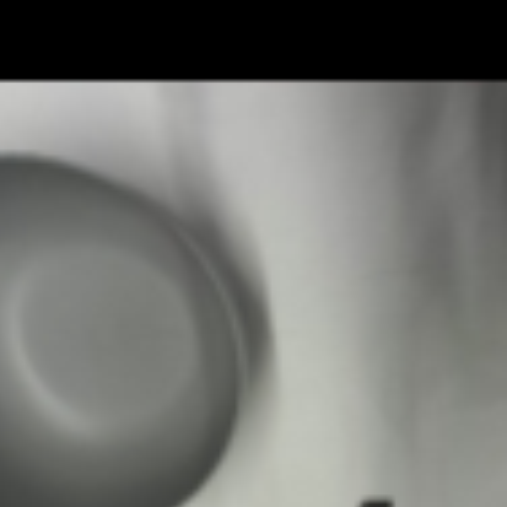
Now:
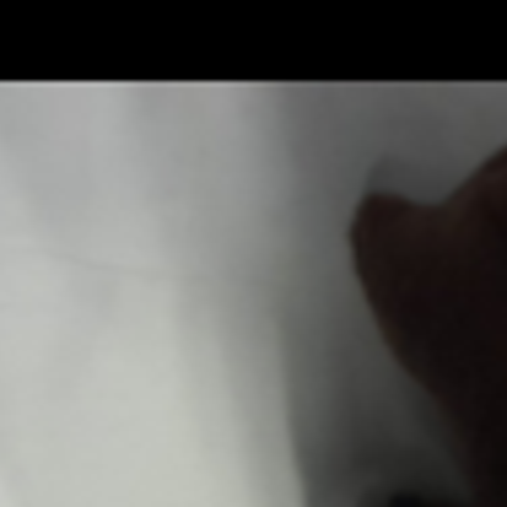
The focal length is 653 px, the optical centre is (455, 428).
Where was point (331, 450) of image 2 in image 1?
out of view
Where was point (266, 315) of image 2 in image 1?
out of view
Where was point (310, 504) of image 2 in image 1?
out of view
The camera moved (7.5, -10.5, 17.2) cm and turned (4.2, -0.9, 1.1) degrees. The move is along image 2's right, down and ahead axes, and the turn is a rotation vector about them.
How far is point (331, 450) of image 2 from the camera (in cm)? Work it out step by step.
In image 1: out of view, so can't triangulate
Estimated depth ≈ 16.2 cm
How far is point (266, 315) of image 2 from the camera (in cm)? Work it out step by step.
In image 1: out of view, so can't triangulate
Estimated depth ≈ 15.4 cm
